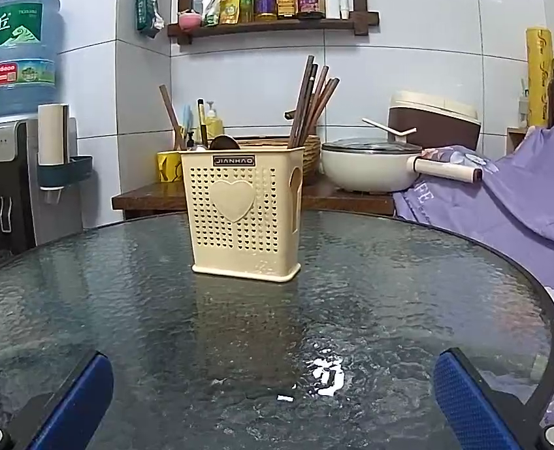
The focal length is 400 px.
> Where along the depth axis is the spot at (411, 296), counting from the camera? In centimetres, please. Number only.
43.6
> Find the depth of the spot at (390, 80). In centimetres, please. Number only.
135.1
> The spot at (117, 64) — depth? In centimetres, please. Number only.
110.4
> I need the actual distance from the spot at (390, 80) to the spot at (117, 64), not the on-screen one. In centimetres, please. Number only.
93.2
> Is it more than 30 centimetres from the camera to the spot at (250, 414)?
nope
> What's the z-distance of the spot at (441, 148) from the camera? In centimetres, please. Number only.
108.6
